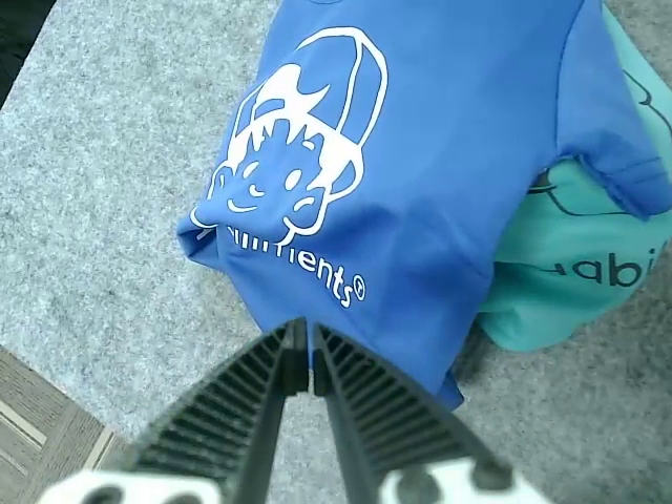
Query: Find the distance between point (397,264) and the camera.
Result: About 18.6 cm
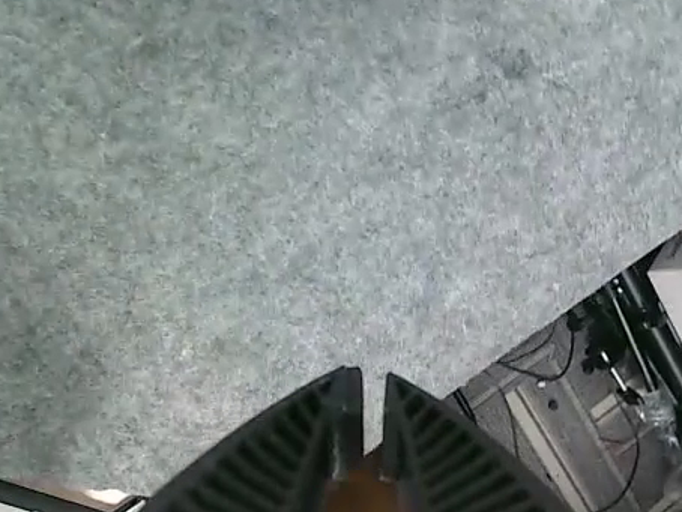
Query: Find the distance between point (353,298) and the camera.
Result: About 27.1 cm
